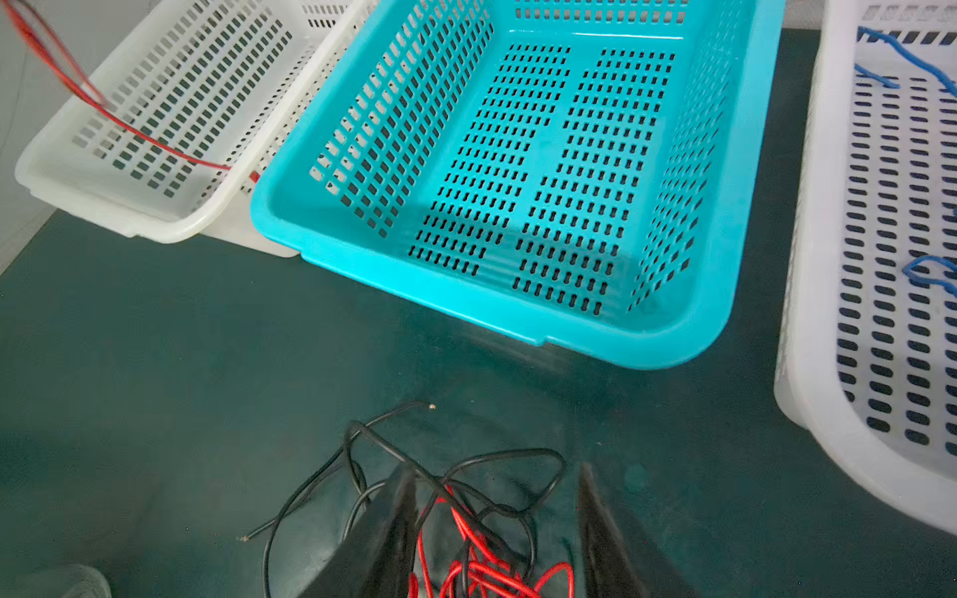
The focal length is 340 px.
How far is the teal basket at (517, 320) from the end of the gripper fingers? Use cm.
Answer: It measures 6.1 cm.
